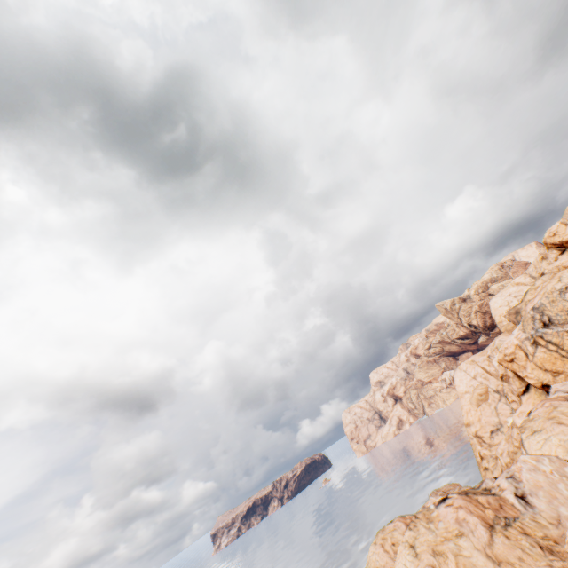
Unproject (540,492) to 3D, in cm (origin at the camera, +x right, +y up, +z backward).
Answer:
(1848, -1502, -2050)

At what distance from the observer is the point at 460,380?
74125 millimetres

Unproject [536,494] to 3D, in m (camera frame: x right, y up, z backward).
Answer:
(18.13, -15.13, -20.39)

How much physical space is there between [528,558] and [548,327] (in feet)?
128

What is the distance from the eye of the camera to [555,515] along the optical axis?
1888cm

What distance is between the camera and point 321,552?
78.9 m

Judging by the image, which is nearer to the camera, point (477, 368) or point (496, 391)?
point (496, 391)

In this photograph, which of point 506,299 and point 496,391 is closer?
point 496,391

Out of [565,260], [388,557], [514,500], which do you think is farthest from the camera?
[565,260]

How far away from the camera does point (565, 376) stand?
43125 millimetres

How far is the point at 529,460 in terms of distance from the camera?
23.1m

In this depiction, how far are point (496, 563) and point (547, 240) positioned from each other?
67.7m

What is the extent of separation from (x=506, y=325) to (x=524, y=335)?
18665 mm

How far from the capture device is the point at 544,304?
45344 mm

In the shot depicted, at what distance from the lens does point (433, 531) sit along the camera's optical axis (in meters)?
20.0

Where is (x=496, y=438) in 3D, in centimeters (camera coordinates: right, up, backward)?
(4795, -3493, -6406)

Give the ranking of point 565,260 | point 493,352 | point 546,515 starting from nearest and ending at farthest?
point 546,515 < point 565,260 < point 493,352

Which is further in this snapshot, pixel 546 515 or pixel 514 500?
pixel 514 500

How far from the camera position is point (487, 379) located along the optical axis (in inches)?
2623

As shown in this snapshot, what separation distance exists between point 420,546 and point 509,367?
45314 millimetres

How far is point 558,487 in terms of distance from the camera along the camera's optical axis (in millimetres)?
20641

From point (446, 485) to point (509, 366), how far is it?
3466cm

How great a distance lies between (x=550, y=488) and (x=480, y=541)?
738 cm
